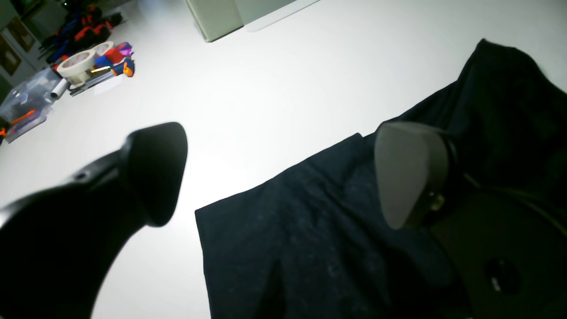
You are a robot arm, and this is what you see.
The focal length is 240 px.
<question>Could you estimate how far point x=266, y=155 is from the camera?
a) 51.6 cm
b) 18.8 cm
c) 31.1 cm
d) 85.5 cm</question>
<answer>c</answer>
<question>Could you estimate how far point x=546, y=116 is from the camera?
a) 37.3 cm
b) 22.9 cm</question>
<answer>b</answer>
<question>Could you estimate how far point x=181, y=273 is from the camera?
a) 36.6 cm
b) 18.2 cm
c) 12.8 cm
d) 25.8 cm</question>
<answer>d</answer>
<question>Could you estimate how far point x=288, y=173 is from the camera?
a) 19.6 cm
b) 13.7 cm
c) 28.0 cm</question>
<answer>c</answer>
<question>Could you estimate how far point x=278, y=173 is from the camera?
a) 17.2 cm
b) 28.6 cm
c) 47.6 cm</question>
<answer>b</answer>
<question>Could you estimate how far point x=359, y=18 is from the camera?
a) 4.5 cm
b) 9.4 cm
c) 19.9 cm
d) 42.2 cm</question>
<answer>d</answer>
